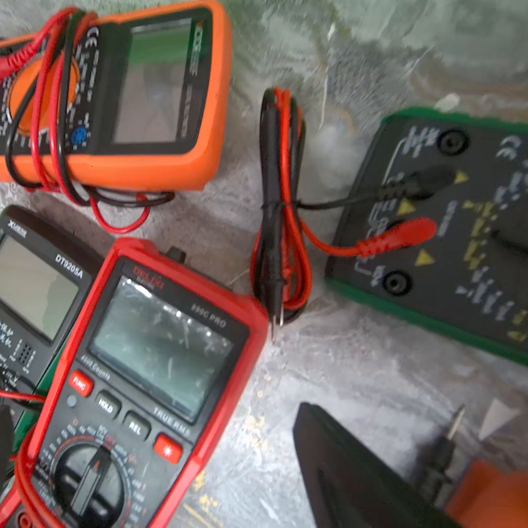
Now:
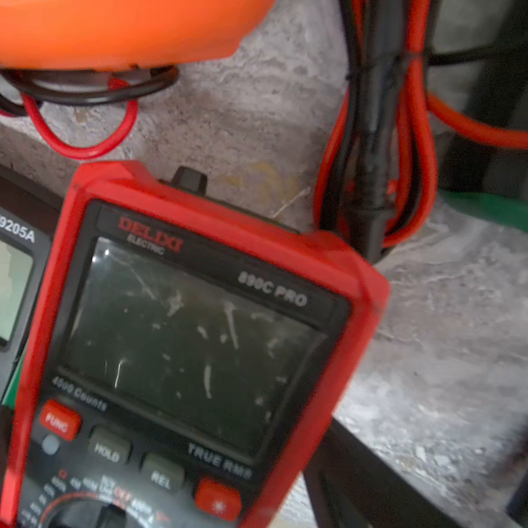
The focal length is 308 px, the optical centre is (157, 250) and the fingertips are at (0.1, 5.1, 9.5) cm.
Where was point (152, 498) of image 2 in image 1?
[128, 444]
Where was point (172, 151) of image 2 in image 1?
[171, 235]
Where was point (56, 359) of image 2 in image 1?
[86, 345]
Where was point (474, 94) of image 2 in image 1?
[338, 224]
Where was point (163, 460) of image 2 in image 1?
[138, 417]
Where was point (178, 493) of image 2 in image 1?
[144, 441]
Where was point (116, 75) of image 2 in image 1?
[141, 193]
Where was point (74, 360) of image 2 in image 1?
[96, 346]
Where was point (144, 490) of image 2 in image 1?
[124, 437]
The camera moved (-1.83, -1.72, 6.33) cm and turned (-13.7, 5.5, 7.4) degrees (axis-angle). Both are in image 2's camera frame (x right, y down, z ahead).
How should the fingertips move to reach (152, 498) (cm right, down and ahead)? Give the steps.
In image 1: (128, 444)
Lens distortion: small
With the camera's turn undone = (128, 444) rotated by (13.7, -5.5, -7.4) degrees = (121, 358)
Disparity in y = 358 - 498 = -140 px
Pixels from centre = 358 - 250 = 108 px
Depth = (focal length * move down - pixels from centre * move ahead) / disparity = (308 * (-1.72) - 108 * 6.33) / (-140) = (-529.76 - 683.64) / (-140) = -1213.4 / (-140) = 8.7 cm
Right of the camera: about -0.2 cm
Down from the camera: about 6.5 cm
Offset = (right, down, depth) - fingertips = (-0.2, 6.5, 8.7) - (0.1, 5.1, 9.5) = (-0.3, 1.4, -0.8) cm
If I closed now, would that point be between the fingertips? yes
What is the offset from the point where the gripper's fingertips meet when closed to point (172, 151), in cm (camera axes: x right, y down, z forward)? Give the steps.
In image 1: (171, 235)
Lens distortion: small
With the camera's turn undone = (171, 235) rotated by (13.7, -5.5, -7.4) degrees = (134, 159)
Disparity in x = 134 - 172 = -38 px
Pixels from centre = 134 - 157 = -23 px
Depth = (focal length * move right - pixels from centre * move ahead) / disparity = (308 * (-1.83) - (-23) * 6.33) / (-38) = (-563.64 - (-145.59)) / (-38) = -418.05 / (-38) = 11.0 cm
Right of the camera: about 0.5 cm
Down from the camera: about -3.3 cm
Offset = (right, down, depth) - fingertips = (0.5, -3.3, 11.0) - (0.1, 5.1, 9.5) = (0.4, -8.4, 1.5) cm
If I closed now, would that point be between the fingertips? no
